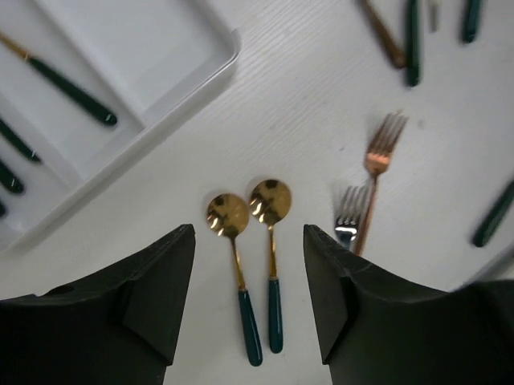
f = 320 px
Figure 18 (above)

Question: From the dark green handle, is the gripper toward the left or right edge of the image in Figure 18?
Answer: Right.

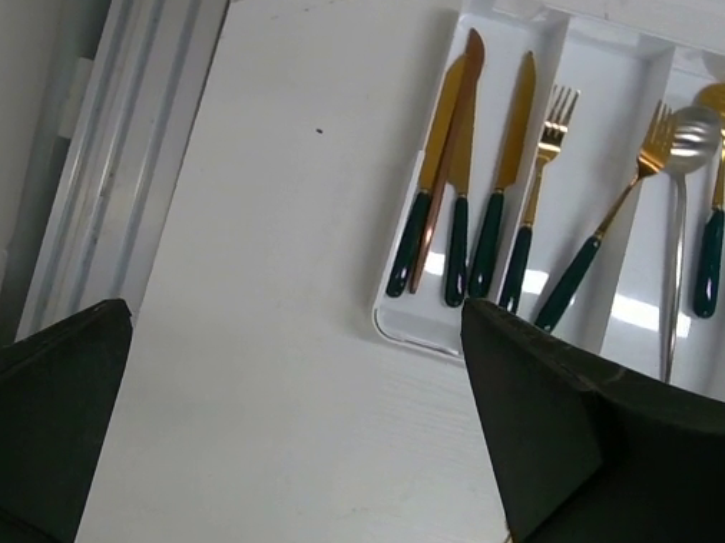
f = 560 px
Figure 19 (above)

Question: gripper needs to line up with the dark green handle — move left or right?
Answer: Right.

